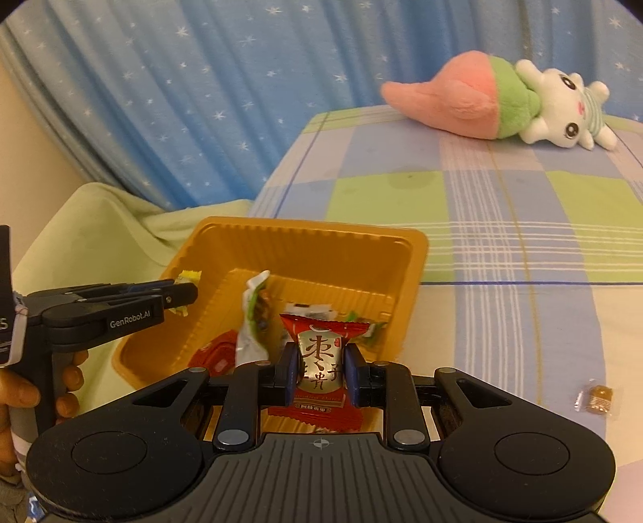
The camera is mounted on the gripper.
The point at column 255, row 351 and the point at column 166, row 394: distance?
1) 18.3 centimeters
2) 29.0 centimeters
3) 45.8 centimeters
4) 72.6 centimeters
1
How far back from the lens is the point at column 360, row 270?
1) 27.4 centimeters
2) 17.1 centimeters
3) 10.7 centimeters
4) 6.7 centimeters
1
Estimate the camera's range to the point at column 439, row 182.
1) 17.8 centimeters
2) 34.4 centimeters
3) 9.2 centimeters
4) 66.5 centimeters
2
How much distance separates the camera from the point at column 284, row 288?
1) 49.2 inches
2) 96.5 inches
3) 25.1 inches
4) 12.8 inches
4
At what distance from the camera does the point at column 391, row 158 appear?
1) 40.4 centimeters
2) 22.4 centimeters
1
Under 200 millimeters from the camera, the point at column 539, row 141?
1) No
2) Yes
1
